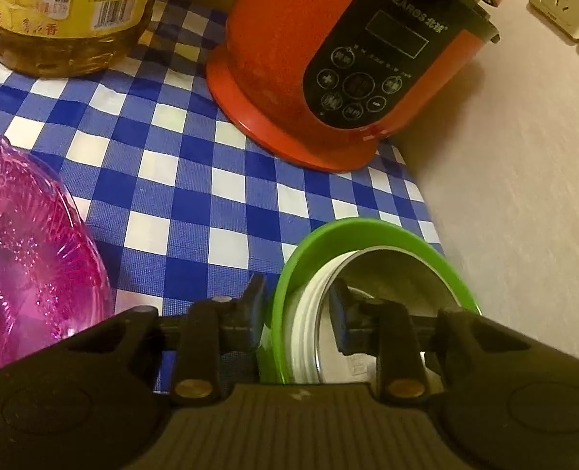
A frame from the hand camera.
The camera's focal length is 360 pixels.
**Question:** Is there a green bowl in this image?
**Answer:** yep

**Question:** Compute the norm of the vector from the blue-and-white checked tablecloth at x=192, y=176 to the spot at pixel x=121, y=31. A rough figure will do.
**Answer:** 137 mm

